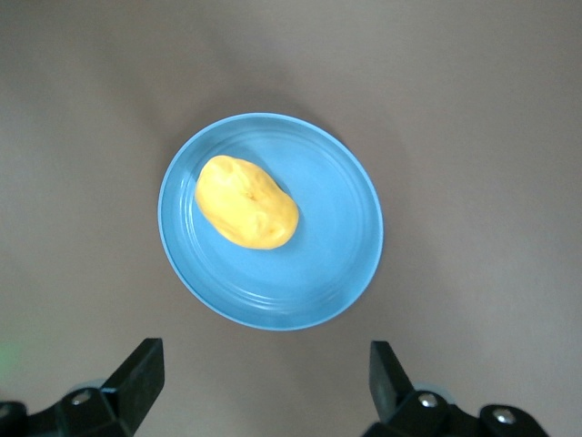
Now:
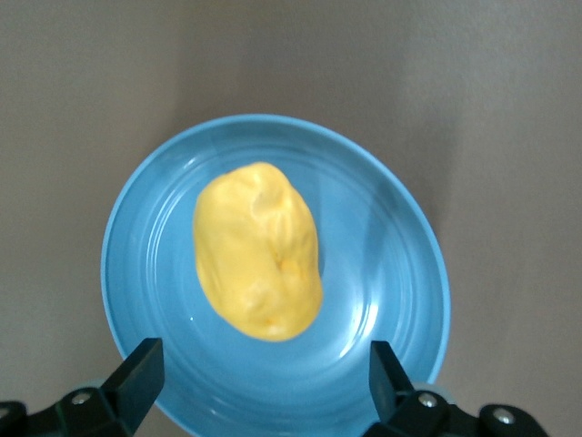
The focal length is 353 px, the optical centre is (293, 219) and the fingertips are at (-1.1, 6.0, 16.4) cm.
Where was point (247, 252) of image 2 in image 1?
[233, 203]
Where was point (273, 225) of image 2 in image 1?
[235, 181]
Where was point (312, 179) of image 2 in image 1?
[245, 147]
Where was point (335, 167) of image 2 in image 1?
[251, 132]
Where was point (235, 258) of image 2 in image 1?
[230, 210]
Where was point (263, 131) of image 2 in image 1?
[202, 143]
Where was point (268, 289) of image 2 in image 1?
[257, 213]
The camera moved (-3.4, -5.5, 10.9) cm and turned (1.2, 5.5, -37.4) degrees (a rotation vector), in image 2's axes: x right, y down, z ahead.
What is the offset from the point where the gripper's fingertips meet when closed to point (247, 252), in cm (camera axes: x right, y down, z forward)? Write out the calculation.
Match in image 1: (233, 203)
Lens distortion: small
With the camera's turn undone = (233, 203) rotated by (-1.2, -5.5, 37.4) degrees = (220, 165)
Disparity in y = 165 - 252 = -87 px
Pixels from centre = 165 - 219 = -54 px
Depth = (focal length * move down - pixels from centre * move ahead) / disparity = (353 * (-5.5) - (-54) * 10.9) / (-87) = (-1941.5 - (-588.6)) / (-87) = -1352.9 / (-87) = 15.6 cm
Right of the camera = (x - centre x) * depth / focal length = (247 - 293) * 15.6 / 353 = -2.0 cm
Down from the camera = (y - centre y) * depth / focal length = (252 - 219) * 15.6 / 353 = 1.5 cm
From the fingertips = (right, down, depth) - fingertips = (-2.0, 1.5, 15.6) - (-1.1, 6.0, 16.4) = (-0.9, -4.5, -0.8) cm
Is that point where the fingertips would close? no
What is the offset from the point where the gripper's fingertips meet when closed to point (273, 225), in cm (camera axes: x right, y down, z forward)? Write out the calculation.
Match in image 1: (235, 181)
Lens distortion: small
With the camera's turn undone = (235, 181) rotated by (-1.2, -5.5, 37.4) degrees = (236, 149)
Disparity in y = 149 - 225 = -76 px
Pixels from centre = 149 - 219 = -70 px
Depth = (focal length * move down - pixels from centre * move ahead) / disparity = (353 * (-5.5) - (-70) * 10.9) / (-76) = (-1941.5 - (-763)) / (-76) = -1178.5 / (-76) = 15.5 cm
Right of the camera = (x - centre x) * depth / focal length = (273 - 293) * 15.5 / 353 = -0.9 cm
Down from the camera = (y - centre y) * depth / focal length = (225 - 219) * 15.5 / 353 = 0.3 cm
From the fingertips = (right, down, depth) - fingertips = (-0.9, 0.3, 15.5) - (-1.1, 6.0, 16.4) = (0.2, -5.7, -0.9) cm
Is that point where the fingertips would close? no
